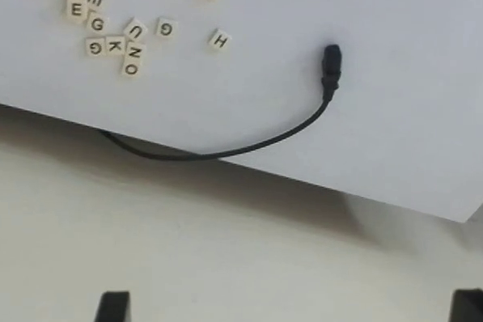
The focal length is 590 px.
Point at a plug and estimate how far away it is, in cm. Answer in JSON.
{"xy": [330, 57], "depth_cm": 60.9}
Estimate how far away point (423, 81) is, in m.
0.662
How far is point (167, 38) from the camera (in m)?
0.591
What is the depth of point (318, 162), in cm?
72.5
